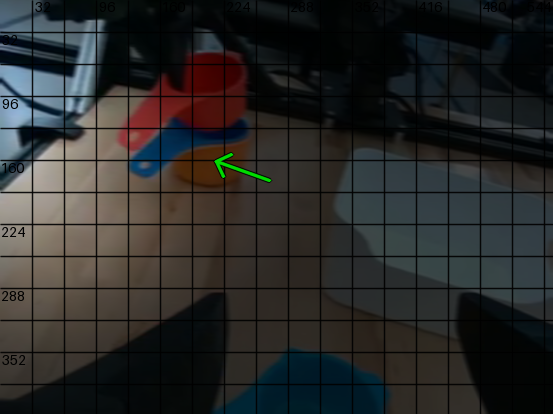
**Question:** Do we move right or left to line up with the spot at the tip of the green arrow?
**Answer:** left

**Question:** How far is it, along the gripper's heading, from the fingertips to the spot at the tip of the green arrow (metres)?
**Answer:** 0.341 m

